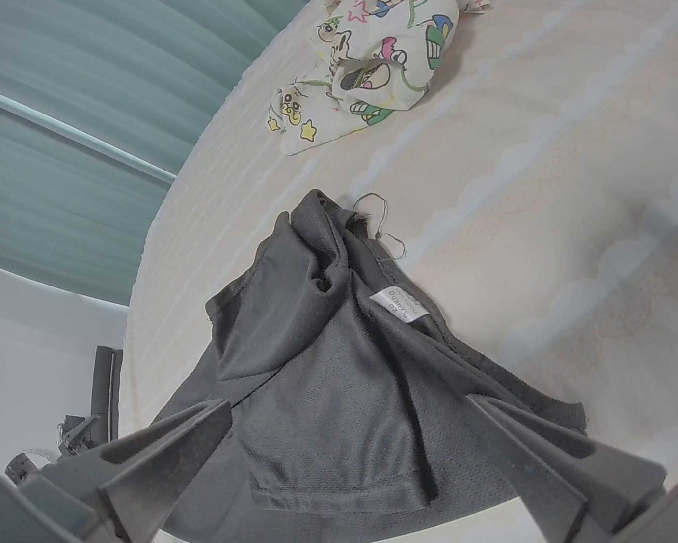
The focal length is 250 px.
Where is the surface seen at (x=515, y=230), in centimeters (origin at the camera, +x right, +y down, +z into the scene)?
(9.0, -2.1, 11.4)

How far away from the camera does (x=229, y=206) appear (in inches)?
15.14

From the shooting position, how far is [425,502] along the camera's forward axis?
3.37 inches

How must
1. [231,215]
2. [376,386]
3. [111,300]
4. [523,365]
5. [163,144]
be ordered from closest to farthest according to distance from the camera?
[523,365] < [376,386] < [231,215] < [163,144] < [111,300]

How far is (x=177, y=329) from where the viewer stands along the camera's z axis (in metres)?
0.406

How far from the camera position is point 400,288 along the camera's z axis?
13.9 centimetres

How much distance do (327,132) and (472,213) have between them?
171 mm

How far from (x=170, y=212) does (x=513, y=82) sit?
1.072 m

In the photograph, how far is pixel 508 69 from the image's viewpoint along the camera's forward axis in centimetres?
13.3

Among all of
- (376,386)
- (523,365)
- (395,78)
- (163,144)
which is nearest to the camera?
(523,365)

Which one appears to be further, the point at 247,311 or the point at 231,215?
the point at 231,215

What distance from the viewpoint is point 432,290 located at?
0.137 m

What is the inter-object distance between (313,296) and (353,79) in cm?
20.9

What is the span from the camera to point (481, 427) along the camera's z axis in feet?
0.241

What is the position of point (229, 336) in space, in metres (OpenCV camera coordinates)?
(-0.111, 0.066, 0.241)

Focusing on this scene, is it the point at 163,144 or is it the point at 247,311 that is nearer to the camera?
the point at 247,311

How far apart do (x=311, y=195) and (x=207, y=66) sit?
1.505 m

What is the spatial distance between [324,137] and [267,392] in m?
0.239

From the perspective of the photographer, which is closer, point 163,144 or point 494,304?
point 494,304

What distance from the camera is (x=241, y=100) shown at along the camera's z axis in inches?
26.07

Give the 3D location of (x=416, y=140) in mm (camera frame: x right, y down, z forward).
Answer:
(57, -97, 172)

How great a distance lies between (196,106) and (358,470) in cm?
169.4

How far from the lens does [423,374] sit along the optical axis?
0.112 meters
